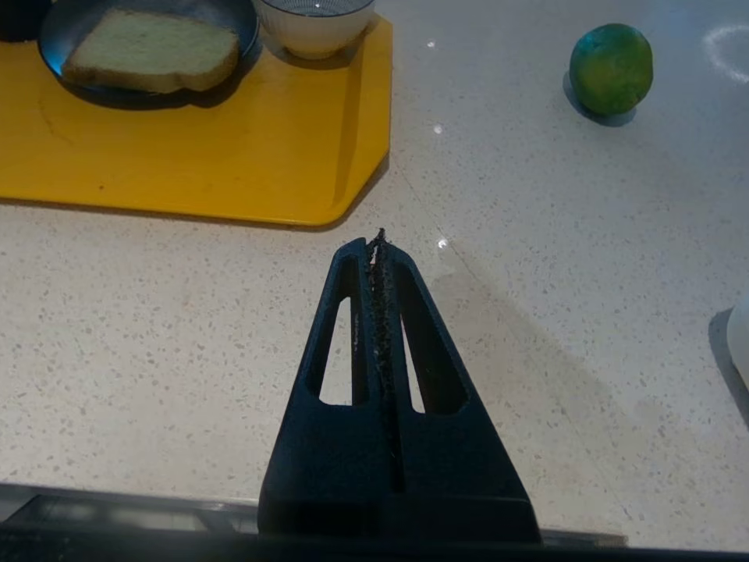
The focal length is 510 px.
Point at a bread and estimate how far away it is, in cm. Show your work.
Pixel: (161, 53)
Edges: (79, 44), (237, 61)
Span in the image = sqrt((237 - 79)^2 + (61 - 44)^2) = 159 px
Actual span: about 14.0 cm
Distance = focal length * actual span / span in the image = 510 * 14.0 / 159 = 44.9 cm
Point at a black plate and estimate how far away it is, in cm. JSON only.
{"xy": [58, 41], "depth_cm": 45.9}
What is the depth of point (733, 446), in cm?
29.9
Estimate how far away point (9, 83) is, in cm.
45.3
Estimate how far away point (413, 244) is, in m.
0.37
